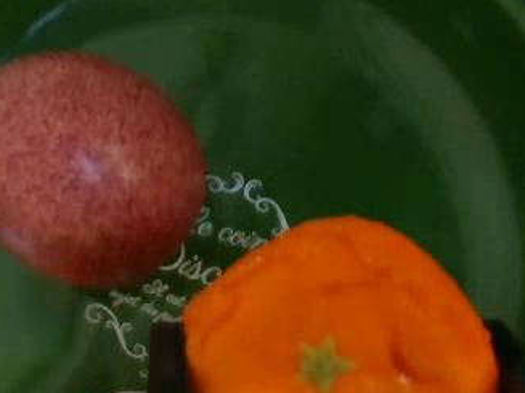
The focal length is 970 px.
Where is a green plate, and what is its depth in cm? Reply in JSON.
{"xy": [406, 58], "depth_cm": 27.0}
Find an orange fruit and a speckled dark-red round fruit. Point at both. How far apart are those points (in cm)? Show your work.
Orange fruit: pixel (342, 364), depth ≈ 15.6 cm
Speckled dark-red round fruit: pixel (77, 161), depth ≈ 22.7 cm
Difference in the image plane ≈ 6.0 cm
Depth difference = 22.7 − 15.6 = 7.1 cm
Total distance = √(difference in the image plane² + depth difference²) = √(6.0² + 7.1²) = 9.3 cm
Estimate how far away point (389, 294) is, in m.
0.163
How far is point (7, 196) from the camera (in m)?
0.230
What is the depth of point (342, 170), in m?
0.271
